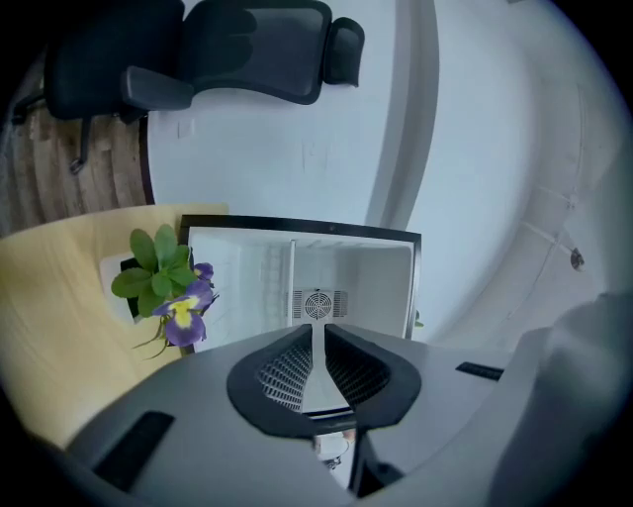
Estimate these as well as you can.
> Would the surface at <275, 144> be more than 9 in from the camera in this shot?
yes
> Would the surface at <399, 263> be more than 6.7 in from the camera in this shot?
yes
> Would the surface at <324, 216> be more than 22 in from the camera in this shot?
yes
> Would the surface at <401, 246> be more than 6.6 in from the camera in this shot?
yes
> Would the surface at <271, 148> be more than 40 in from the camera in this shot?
no
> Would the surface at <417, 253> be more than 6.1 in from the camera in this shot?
yes
